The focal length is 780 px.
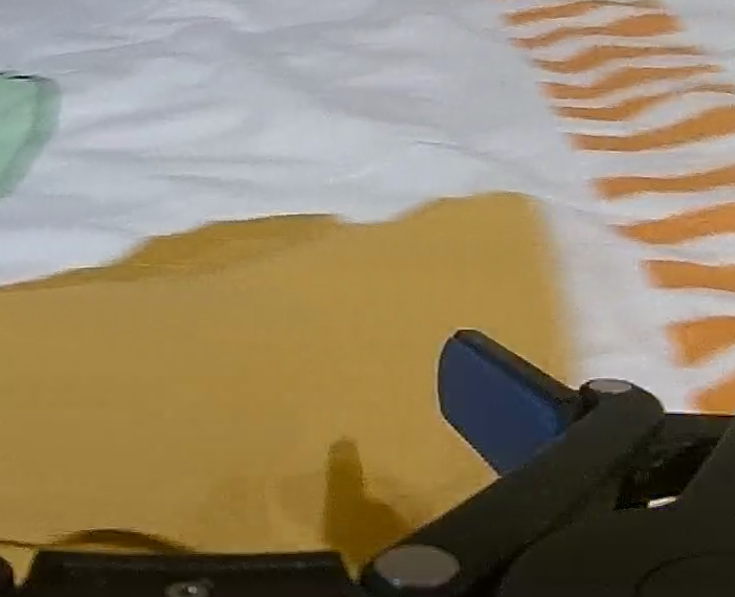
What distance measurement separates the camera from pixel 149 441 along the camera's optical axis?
207 mm

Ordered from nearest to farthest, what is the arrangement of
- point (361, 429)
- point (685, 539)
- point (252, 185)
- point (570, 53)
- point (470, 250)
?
point (685, 539), point (361, 429), point (470, 250), point (252, 185), point (570, 53)

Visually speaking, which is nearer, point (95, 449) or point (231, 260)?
point (95, 449)

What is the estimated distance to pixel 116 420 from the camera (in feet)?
0.699

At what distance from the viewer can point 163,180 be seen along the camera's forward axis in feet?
1.040

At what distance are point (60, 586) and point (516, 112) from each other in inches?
12.04

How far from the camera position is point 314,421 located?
8.21 inches

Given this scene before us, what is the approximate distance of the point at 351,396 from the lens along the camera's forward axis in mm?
214

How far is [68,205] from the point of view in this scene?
31.2cm

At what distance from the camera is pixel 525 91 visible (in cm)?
34.3

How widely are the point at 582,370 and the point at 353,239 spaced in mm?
92

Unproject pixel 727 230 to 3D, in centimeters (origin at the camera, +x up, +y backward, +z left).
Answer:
(1.8, -25.5, -12.8)

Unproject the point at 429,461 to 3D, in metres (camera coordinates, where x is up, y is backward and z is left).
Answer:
(-0.041, -0.196, -0.017)

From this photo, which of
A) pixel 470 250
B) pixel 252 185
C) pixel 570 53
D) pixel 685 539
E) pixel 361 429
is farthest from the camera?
pixel 570 53

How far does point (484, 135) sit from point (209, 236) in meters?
0.121

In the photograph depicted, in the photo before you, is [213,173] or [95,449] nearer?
[95,449]

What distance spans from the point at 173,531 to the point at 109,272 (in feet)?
0.372

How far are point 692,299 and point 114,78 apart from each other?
312 mm

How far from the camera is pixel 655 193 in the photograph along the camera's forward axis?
27.6 centimetres

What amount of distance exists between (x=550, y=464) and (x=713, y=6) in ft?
1.269

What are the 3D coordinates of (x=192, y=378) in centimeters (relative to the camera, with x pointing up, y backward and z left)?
(-2.4, -22.3, 5.0)

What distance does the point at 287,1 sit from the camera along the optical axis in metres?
0.461

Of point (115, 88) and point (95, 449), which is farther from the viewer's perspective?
point (115, 88)
